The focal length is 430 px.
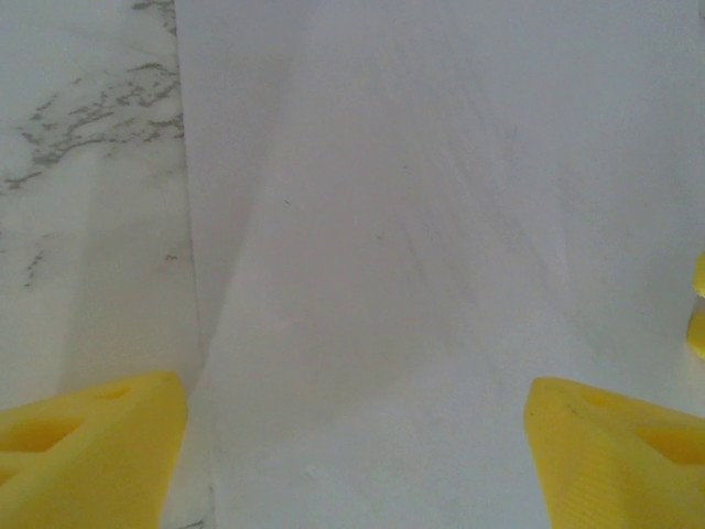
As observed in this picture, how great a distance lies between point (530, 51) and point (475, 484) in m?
0.139

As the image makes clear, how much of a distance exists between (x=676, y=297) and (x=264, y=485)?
180mm

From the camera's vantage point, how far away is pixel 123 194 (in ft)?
0.291

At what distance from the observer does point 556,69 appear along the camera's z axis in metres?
0.146

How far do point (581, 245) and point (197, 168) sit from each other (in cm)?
13.0

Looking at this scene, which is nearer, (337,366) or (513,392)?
(337,366)

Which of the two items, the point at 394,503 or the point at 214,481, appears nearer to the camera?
the point at 214,481

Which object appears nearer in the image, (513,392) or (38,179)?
(38,179)

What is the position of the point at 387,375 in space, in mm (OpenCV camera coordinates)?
(10, 31, 117)

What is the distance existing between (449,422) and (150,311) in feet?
0.290

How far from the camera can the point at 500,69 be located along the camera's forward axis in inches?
5.30

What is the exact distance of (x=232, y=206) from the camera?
0.099m

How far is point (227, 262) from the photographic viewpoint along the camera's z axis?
0.322 feet

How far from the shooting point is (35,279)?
8.2 centimetres

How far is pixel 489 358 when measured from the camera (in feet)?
0.438

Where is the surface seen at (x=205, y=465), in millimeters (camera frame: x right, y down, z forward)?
(-33, 46, 96)

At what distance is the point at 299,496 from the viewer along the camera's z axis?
106 millimetres

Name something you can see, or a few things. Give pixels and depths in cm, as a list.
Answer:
- marble bench (88, 165): 8.6 cm
- files (441, 220): 12.5 cm
